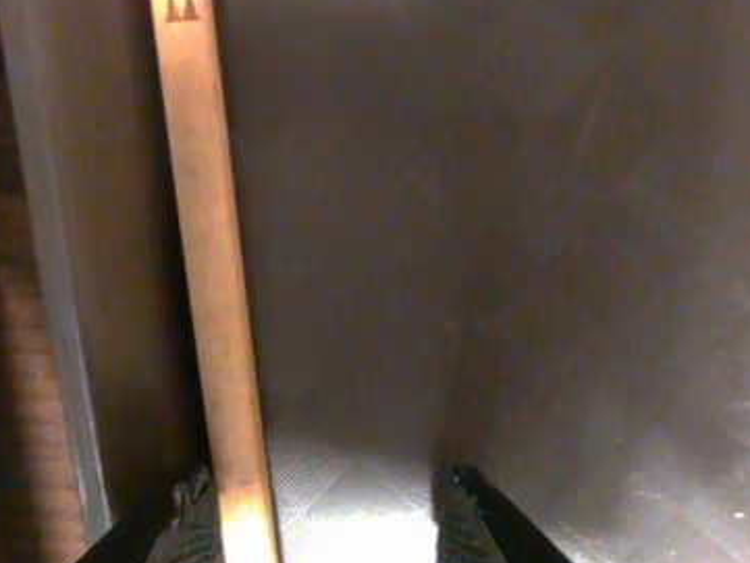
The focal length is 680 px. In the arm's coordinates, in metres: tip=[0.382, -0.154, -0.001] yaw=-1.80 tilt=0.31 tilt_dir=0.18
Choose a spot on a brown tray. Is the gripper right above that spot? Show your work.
Brown tray: pixel (584, 306)
Where the gripper would land: (314, 488)
Gap right in the picture ~ 0.036 m
Gap up in the picture ~ 0.030 m
Picture right, in the arm's axes = (cos(yaw), sin(yaw)) = (cos(-1.80), sin(-1.80)) = (-0.227, -0.974)
Picture up, in the arm's axes = (-sin(yaw), cos(yaw)) = (0.974, -0.227)
Move = gap right * picture right + gap up * picture up = 0.036 * (-0.227, -0.974) + 0.030 * (0.974, -0.227) = (0.021, -0.042) m
Target = tip + move = (0.382, -0.154) + (0.021, -0.042) = (0.403, -0.196) m
Distance to move = sqrt(0.021**2 + (-0.042)**2) = 0.047 m
Lined up (within 0.02 m)? 0.047 >= 0.02, so no
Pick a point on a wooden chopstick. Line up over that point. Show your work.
Wooden chopstick: pixel (202, 246)
Where the gripper would land: (314, 488)
Gap right in the picture ~ -0.016 m
Gap up in the picture ~ 0.036 m
Picture right, in the arm's axes = (cos(yaw), sin(yaw)) = (cos(-1.80), sin(-1.80)) = (-0.227, -0.974)
Picture up, in the arm's axes = (-sin(yaw), cos(yaw)) = (0.974, -0.227)
Move = gap right * picture right + gap up * picture up = -0.016 * (-0.227, -0.974) + 0.036 * (0.974, -0.227) = (0.039, 0.007) m
Target = tip + move = (0.382, -0.154) + (0.039, 0.007) = (0.421, -0.147) m
Distance to move = sqrt(0.039**2 + 0.007**2) = 0.040 m
Lined up to begin with (within 0.02 m)? 0.040 >= 0.02, so no
